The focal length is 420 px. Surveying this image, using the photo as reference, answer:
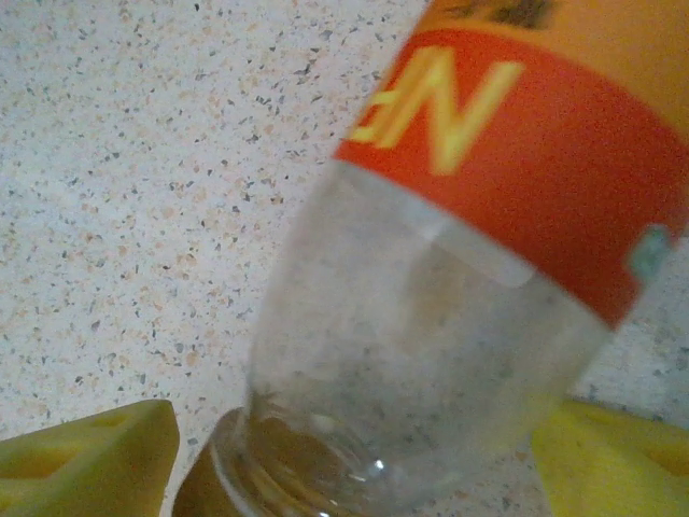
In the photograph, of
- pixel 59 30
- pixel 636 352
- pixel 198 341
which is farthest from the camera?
pixel 59 30

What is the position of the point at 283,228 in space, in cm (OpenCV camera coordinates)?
(-1.8, -1.0, 12.5)

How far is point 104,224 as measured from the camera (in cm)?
14.7

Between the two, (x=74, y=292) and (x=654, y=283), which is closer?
(x=654, y=283)

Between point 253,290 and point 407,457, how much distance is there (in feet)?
0.20

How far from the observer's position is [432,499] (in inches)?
3.87

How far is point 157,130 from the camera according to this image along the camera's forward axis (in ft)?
0.48

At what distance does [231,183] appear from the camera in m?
0.13

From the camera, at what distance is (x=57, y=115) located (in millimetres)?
165

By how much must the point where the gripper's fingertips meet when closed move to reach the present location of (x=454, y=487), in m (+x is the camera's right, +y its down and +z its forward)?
(0.024, 0.018, 0.005)

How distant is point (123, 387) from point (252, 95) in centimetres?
10.2

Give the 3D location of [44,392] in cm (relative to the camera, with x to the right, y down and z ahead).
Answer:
(-10.2, 4.4, 14.1)

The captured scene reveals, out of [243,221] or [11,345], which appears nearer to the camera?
[243,221]

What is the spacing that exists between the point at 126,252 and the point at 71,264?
0.080 ft

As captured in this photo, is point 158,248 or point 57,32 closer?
point 158,248

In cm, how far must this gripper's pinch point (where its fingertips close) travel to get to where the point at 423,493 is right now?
2.4

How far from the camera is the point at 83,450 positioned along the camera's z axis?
0.07m

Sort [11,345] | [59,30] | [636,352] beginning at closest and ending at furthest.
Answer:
[636,352] → [11,345] → [59,30]

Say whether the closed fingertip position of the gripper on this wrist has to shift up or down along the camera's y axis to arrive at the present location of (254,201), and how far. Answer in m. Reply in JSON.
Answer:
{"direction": "up", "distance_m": 0.053}

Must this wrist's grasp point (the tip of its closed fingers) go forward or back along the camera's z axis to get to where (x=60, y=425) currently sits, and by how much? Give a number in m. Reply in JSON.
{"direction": "back", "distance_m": 0.017}

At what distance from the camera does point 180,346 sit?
0.420ft

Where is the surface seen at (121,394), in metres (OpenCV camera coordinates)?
(-0.071, 0.041, 0.131)

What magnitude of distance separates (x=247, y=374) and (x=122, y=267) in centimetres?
6.0

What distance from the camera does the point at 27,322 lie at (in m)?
0.15

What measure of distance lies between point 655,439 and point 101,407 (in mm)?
145

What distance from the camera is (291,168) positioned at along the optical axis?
128mm

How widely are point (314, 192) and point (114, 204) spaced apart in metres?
0.08
